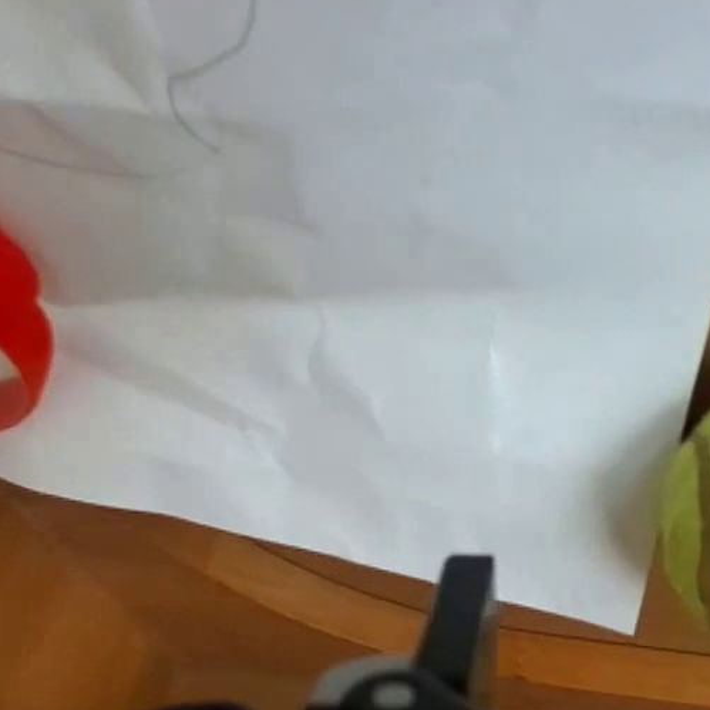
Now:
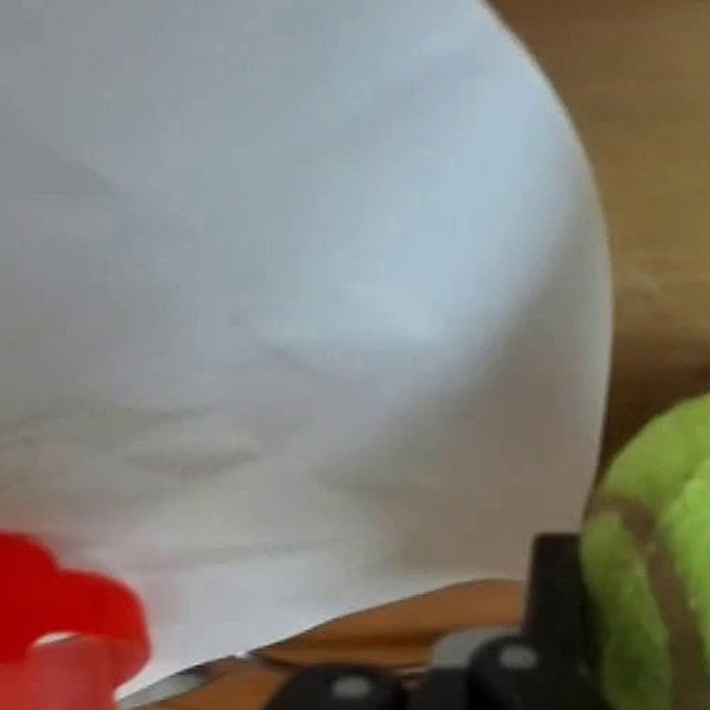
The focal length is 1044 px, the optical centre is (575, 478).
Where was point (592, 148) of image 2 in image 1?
out of view
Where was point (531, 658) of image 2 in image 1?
on the gripper
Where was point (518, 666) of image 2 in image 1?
on the gripper
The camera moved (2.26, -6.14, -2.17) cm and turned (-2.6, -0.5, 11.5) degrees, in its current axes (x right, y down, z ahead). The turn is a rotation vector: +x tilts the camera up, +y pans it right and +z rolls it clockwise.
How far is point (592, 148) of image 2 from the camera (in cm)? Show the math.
Match in image 1: out of view, so can't triangulate
Depth ≈ 12.8 cm
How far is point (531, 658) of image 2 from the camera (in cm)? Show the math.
Match in image 1: it moves with the camera, so can't triangulate
Depth ≈ 12.2 cm
